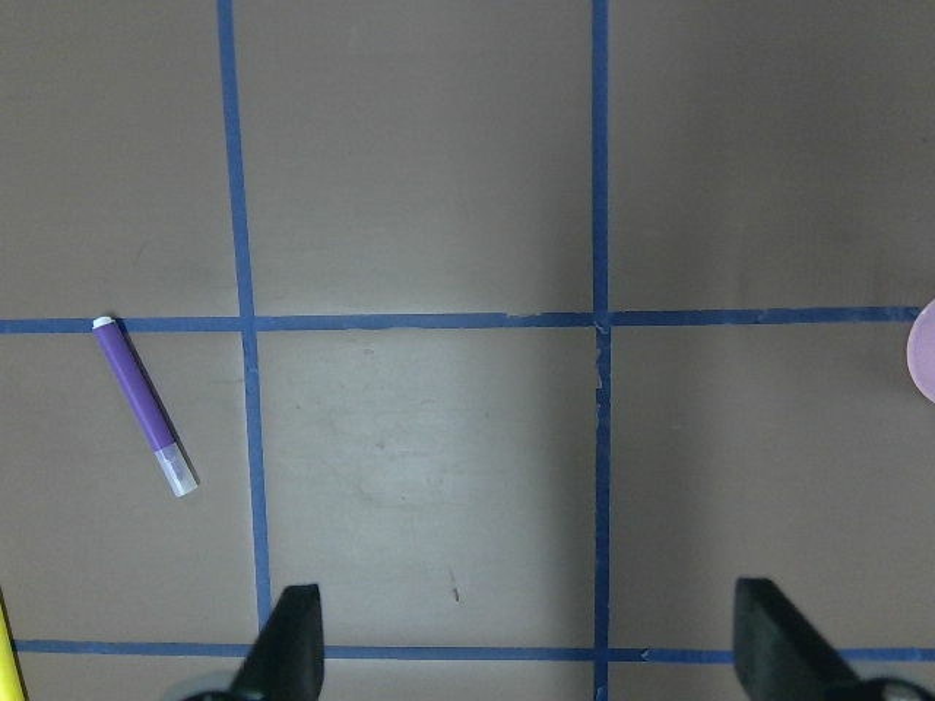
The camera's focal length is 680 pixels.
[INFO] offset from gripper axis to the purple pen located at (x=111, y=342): left by 26.0 cm, up by 3.0 cm
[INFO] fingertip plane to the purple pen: 30.5 cm
